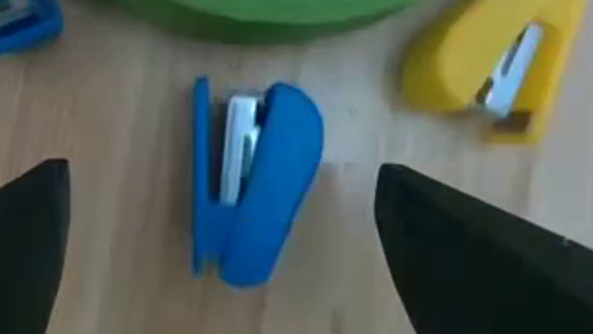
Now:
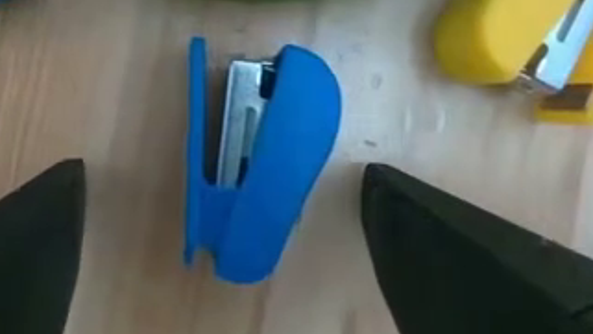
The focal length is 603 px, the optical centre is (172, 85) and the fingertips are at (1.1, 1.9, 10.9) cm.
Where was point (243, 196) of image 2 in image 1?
[243, 211]
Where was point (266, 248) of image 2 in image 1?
[265, 256]
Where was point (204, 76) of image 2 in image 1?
[207, 109]
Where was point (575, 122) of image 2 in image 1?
[519, 143]
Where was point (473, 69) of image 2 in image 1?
[434, 99]
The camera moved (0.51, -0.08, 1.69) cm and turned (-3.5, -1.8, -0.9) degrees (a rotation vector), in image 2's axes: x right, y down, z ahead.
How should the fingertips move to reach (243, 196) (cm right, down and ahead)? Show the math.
Same point in image 1: (243, 211)
Lens distortion: small
Corrected for the turn = (243, 211) rotated by (3.5, 1.8, 0.9) degrees = (260, 175)
Shift in y = 175 − 196 = -21 px
Pixels from centre = 175 − 85 = 90 px
Depth = (focal length × move down − pixels from centre × move ahead) ÷ shift = (603 × (-0.08) − 90 × 1.69) ÷ (-21) = (-48.24 − 152.1) ÷ (-21) = -200.34 ÷ (-21) = 9.5 cm
Right of the camera = (x − centre x) × depth ÷ focal length = (243 − 172) × 9.5 ÷ 603 = 1.1 cm
Down from the camera = (y − centre y) × depth ÷ focal length = (196 − 85) × 9.5 ÷ 603 = 1.7 cm
Offset = (right, down, depth) − fingertips = (1.1, 1.7, 9.5) − (1.1, 1.9, 10.9) = (0.0, -0.2, -1.4) cm
Between the fingers? yes
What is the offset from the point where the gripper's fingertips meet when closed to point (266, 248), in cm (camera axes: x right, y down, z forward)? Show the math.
Same point in image 1: (265, 256)
Lens distortion: small
Corrected for the turn = (265, 256) rotated by (3.5, 1.8, 0.9) degrees = (281, 219)
Shift in y = 219 − 248 = -29 px
Pixels from centre = 219 − 85 = 134 px
Depth = (focal length × move down − pixels from centre × move ahead) ÷ shift = (603 × (-0.08) − 134 × 1.69) ÷ (-29) = (-48.24 − 226.46) ÷ (-29) = -274.7 ÷ (-29) = 9.5 cm
Right of the camera = (x − centre x) × depth ÷ focal length = (266 − 172) × 9.5 ÷ 603 = 1.5 cm
Down from the camera = (y − centre y) × depth ÷ focal length = (248 − 85) × 9.5 ÷ 603 = 2.6 cm
Offset = (right, down, depth) − fingertips = (1.5, 2.6, 9.5) − (1.1, 1.9, 10.9) = (0.4, 0.7, -1.4) cm
Between the fingers? yes
